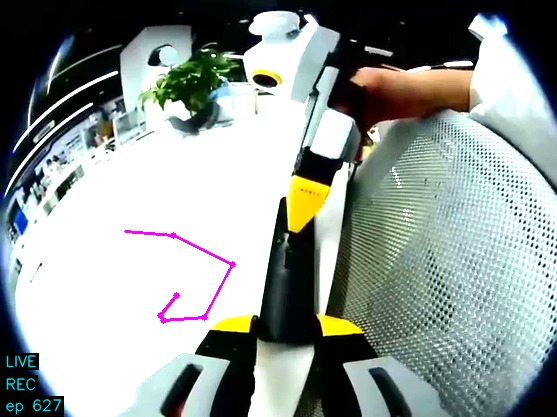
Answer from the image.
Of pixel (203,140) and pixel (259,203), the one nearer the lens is pixel (259,203).
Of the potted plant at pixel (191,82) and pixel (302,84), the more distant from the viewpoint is the potted plant at pixel (191,82).
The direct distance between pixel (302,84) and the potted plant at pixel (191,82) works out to 0.552 meters.
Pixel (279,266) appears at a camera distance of 0.141 meters.
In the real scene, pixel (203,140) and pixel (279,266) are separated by 0.442 meters, point to point.
